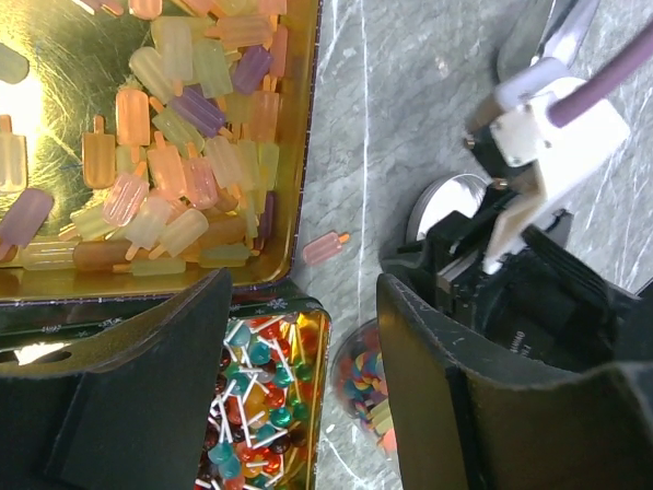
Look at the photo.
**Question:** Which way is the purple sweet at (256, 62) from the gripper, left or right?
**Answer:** left

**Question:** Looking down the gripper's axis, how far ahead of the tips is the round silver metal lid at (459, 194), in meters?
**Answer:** 0.156 meters

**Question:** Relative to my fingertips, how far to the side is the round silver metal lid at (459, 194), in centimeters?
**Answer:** 11.4 centimeters right

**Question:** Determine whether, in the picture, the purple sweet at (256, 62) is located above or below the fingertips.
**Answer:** above

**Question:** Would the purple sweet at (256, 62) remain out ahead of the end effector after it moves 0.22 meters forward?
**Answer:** no

